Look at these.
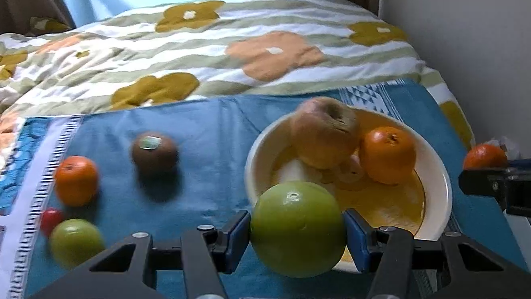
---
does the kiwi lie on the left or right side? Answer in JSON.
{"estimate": "left"}
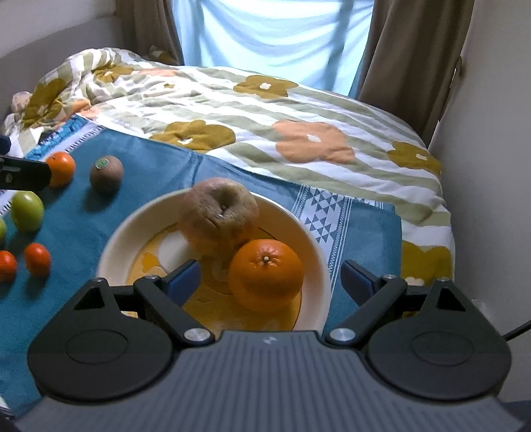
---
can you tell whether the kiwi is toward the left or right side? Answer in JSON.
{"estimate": "left"}
